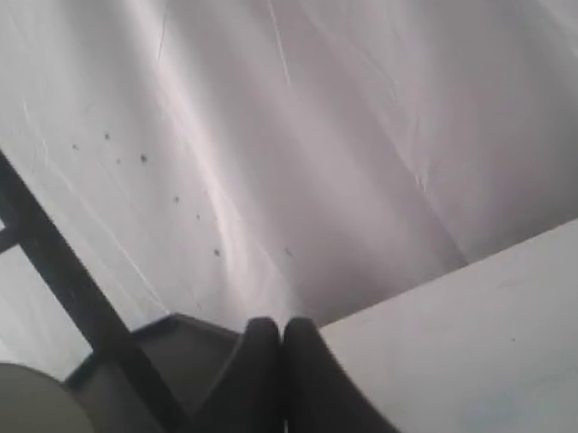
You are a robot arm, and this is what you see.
Query: Which is closer to the camera if you compare the spot at (x=369, y=286) and the spot at (x=481, y=36)? Answer in JSON.
Result: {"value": "spot at (x=481, y=36)"}
Query: How much distance separates the camera from the spot at (x=135, y=392) (cm)? Answer in JSON.
Result: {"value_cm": 31.8}
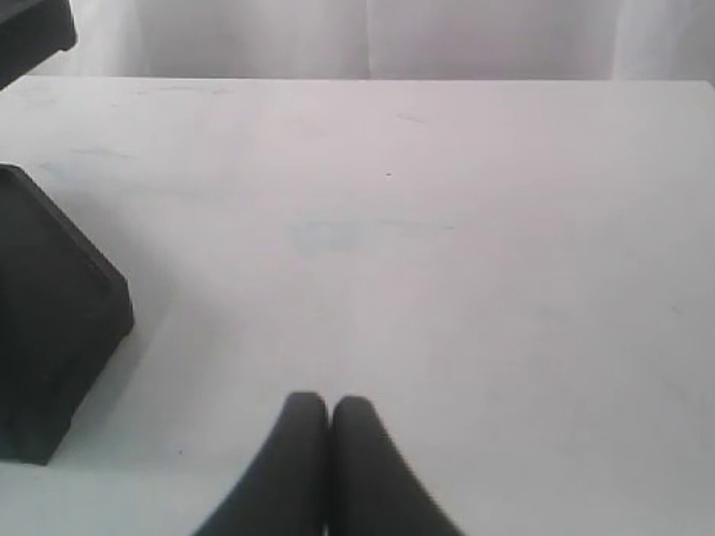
Query: Which is closer to the camera if you compare the spot at (x=584, y=20) and the spot at (x=205, y=237)? Answer in JSON.
Result: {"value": "spot at (x=205, y=237)"}
Query: How much distance separates the camera from the spot at (x=17, y=202) (cm)? Answer in JSON.
Result: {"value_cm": 46.7}
